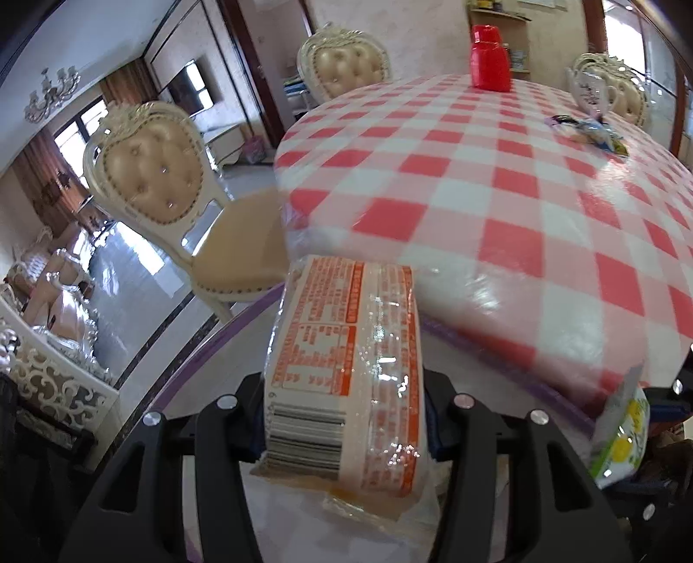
(1) Compare the depth of the orange-and-white snack packet near (347, 368) and pixel (277, 272); which is closer to the camera?
Solution: The orange-and-white snack packet near (347, 368)
(2) Estimate the distance between the camera and the red-and-white check cloth near (520, 195). Round it.
Solution: About 9 inches
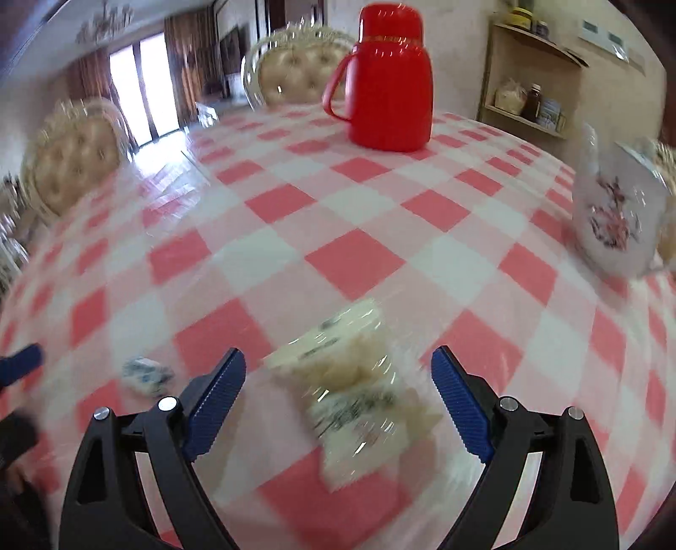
(3) Compare the depth of pixel (335, 485) and the corner shelf near (528, 106); which is closer to the camera?
Solution: Pixel (335, 485)
(4) Estimate the distance between the camera and the red thermos jug near (389, 85). Round it.
Solution: About 11 inches
